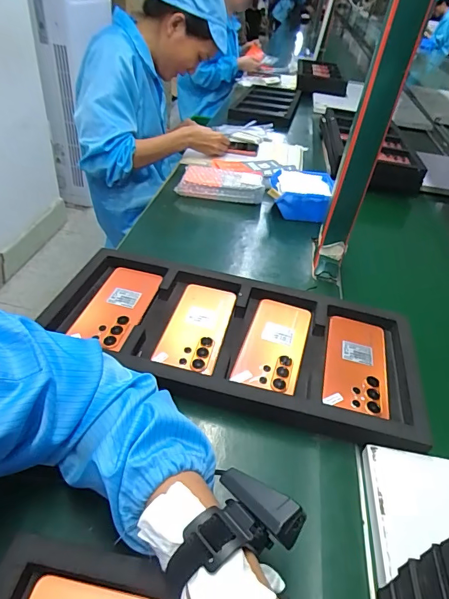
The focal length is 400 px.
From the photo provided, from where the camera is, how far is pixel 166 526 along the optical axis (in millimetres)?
287

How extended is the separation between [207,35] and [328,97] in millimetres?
898

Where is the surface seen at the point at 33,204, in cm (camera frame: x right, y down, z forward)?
(-83.6, -41.4, 175.4)

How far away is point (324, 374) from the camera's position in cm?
49.9

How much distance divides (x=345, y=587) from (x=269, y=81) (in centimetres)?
206.7

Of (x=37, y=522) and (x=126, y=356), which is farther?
(x=126, y=356)

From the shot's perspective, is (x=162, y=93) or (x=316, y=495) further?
(x=162, y=93)

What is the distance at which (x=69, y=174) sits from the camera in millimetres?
2178

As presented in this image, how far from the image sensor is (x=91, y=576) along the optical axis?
307mm

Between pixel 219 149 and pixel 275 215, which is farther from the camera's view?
pixel 219 149

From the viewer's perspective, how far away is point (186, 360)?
49.2 centimetres

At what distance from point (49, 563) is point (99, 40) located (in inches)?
38.75

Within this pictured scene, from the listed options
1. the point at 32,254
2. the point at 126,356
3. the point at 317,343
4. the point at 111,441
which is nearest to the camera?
the point at 111,441

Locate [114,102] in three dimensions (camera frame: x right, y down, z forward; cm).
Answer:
(-25.1, -44.8, 91.0)

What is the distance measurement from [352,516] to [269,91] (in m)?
1.72

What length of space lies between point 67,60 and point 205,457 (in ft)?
6.88

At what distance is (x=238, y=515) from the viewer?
30.7 cm

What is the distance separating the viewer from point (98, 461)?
0.32m

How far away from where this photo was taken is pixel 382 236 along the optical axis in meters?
1.04

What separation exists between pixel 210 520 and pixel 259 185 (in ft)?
2.32

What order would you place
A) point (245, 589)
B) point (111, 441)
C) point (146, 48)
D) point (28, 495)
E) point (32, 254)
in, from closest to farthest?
point (245, 589) → point (111, 441) → point (28, 495) → point (146, 48) → point (32, 254)

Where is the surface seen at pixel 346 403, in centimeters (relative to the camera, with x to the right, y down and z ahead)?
(14.2, 12.2, 46.8)

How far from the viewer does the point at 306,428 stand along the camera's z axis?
0.45m
